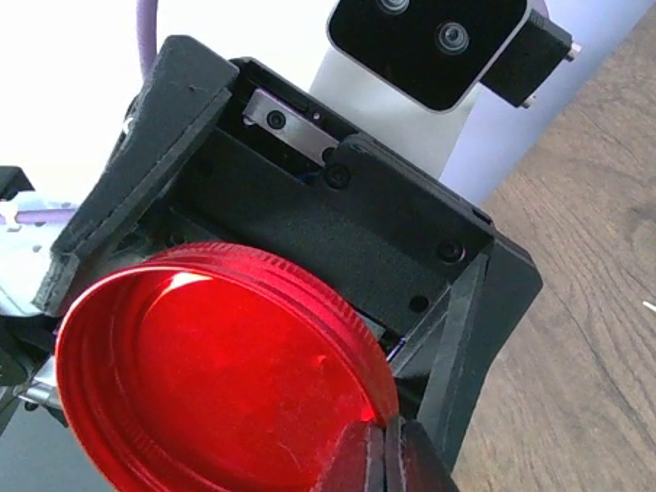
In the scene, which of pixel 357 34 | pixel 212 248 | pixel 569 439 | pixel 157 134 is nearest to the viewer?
pixel 212 248

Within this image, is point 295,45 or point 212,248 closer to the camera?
point 212,248

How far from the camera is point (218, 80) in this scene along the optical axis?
0.143 m

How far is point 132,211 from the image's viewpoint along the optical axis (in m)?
0.114

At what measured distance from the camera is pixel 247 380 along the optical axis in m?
0.108

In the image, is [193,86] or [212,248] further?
[193,86]

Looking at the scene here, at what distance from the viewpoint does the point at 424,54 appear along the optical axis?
5.96 inches

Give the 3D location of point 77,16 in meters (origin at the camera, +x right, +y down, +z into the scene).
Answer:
(-0.257, -0.237, 0.603)

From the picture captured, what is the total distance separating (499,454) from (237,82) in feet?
1.336

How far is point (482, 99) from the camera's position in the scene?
67.6cm

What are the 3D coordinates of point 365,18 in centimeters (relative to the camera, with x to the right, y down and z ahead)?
(1.0, -6.1, 15.0)

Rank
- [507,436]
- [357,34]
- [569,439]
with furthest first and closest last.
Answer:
1. [507,436]
2. [569,439]
3. [357,34]

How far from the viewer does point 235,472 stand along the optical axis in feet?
0.389

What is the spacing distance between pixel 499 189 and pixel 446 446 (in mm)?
584

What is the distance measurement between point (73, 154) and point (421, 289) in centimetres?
61.4

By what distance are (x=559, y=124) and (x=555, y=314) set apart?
9.67 inches

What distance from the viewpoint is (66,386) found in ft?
0.367

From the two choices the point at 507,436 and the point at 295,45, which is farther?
the point at 295,45

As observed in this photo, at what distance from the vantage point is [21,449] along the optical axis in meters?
2.538

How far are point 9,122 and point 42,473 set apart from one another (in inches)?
95.71

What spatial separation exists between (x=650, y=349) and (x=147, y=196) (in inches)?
15.10

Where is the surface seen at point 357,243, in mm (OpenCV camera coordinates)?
(9, -1, 173)

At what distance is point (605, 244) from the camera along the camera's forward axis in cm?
46.9
